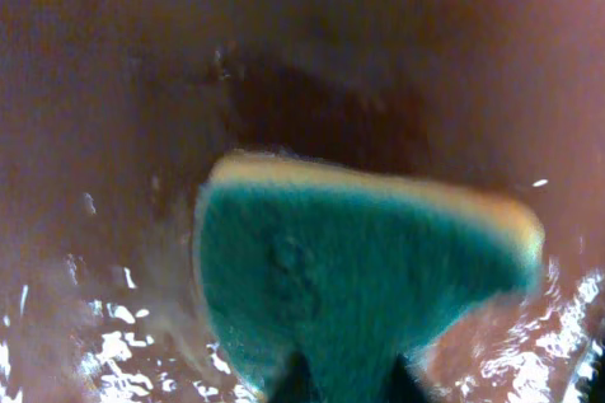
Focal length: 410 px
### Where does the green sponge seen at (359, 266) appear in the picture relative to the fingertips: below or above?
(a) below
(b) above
b

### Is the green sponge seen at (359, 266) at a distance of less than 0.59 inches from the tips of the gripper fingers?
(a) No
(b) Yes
a

